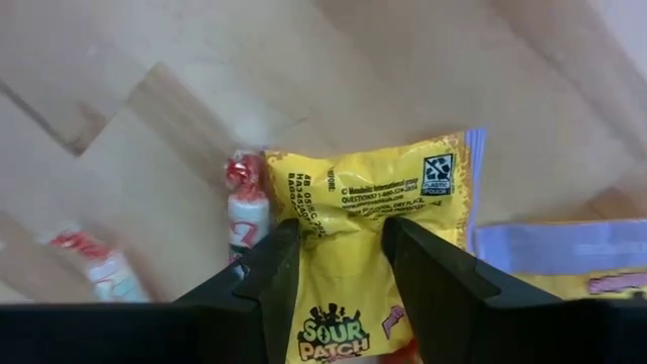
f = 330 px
My hand camera: how far up or down to the yellow candy packet at <411, 181> from my aim? Give it in m. Roughly is fine.
up 0.02 m
How far away from the viewer does the yellow candy packet at <411, 181> sit? Give it in m. Roughly is fine.
0.10 m
Relative to the TCP, is the yellow candy packet at <411, 181> off to the right?
yep
